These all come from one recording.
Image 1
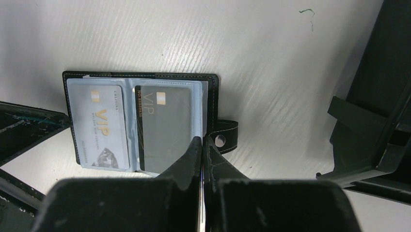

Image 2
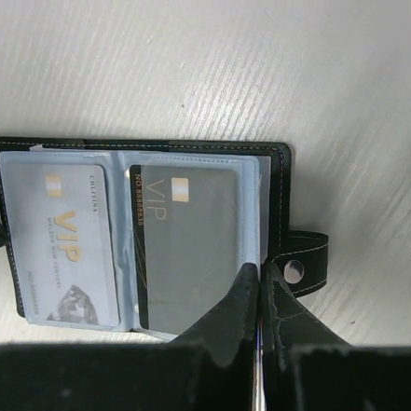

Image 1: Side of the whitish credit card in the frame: left.
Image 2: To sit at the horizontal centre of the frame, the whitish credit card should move right.
